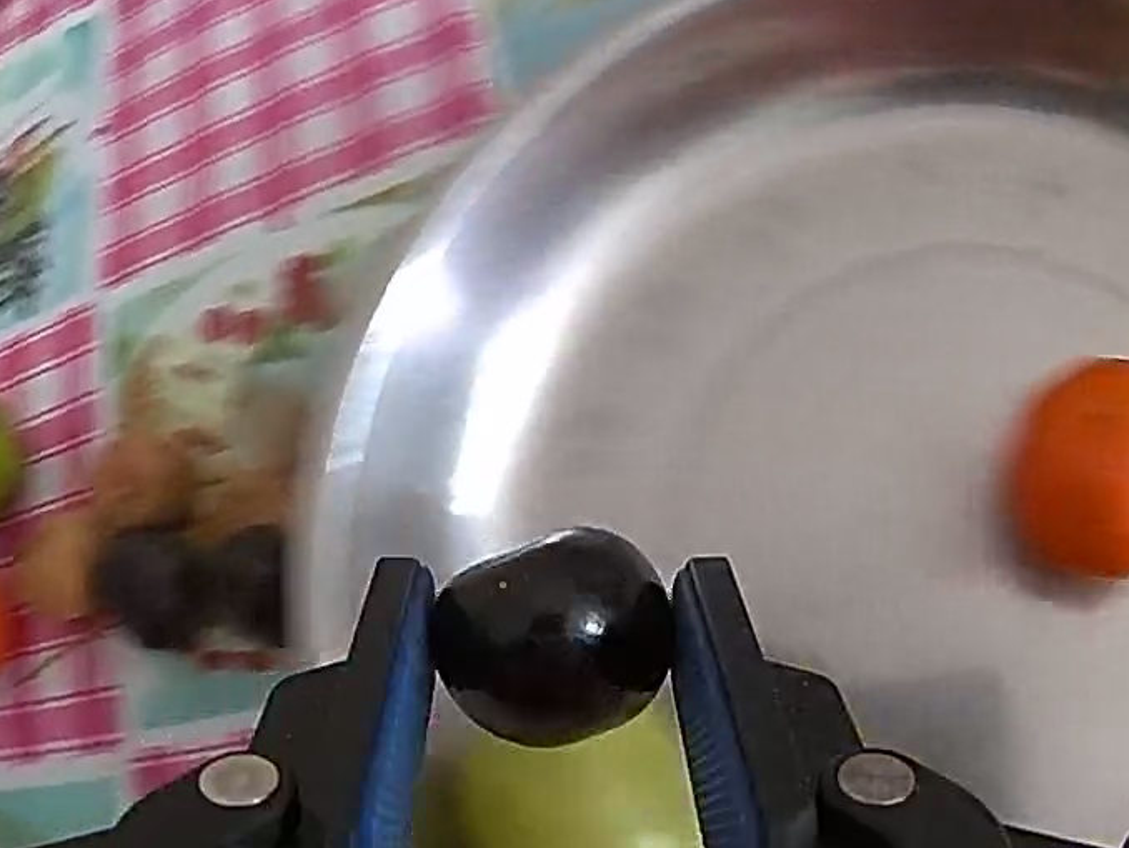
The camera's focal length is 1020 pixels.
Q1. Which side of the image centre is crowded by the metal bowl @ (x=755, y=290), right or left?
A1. Right.

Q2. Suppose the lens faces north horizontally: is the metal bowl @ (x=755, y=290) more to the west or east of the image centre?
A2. East.

